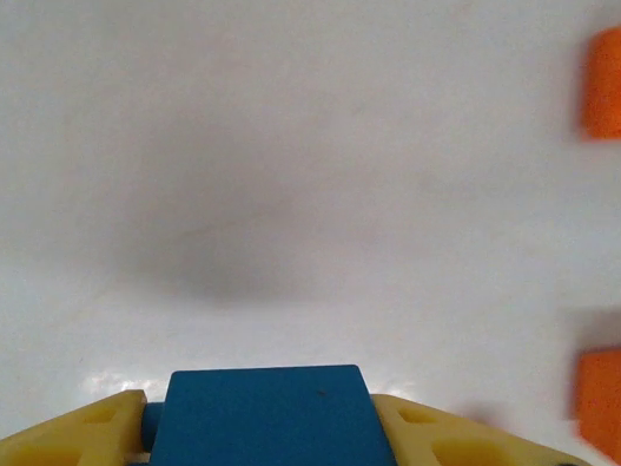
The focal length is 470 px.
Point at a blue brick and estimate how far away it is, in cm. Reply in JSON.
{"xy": [270, 444], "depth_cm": 7.3}
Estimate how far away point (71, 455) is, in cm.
7.0
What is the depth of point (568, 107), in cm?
14.4
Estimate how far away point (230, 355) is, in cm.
14.6
